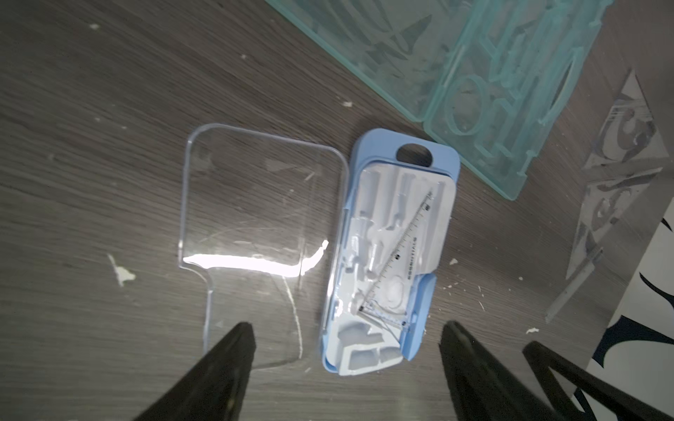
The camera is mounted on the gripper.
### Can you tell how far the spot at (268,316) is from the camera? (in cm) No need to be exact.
18 centimeters

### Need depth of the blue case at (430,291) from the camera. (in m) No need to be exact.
0.22 meters

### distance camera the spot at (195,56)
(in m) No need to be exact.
0.13 meters

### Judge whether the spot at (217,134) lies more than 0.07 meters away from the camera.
yes

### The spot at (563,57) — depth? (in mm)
255 millimeters

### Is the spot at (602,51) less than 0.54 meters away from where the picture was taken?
yes

